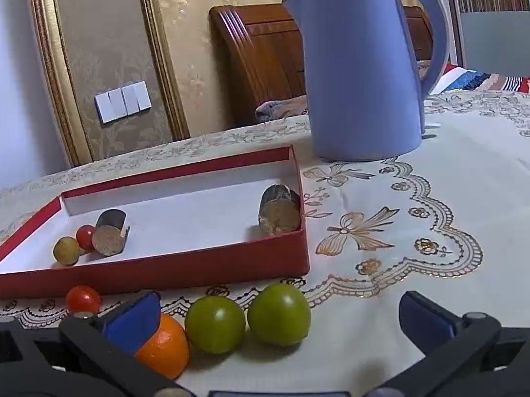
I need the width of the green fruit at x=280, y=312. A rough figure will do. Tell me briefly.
Just about 34 mm.
